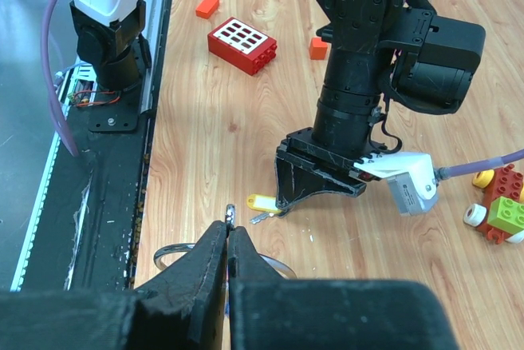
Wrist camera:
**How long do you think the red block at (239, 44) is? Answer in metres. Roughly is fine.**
About 0.11 metres.

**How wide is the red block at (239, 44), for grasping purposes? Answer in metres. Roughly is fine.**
About 0.07 metres.

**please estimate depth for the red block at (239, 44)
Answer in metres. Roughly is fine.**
About 0.55 metres.

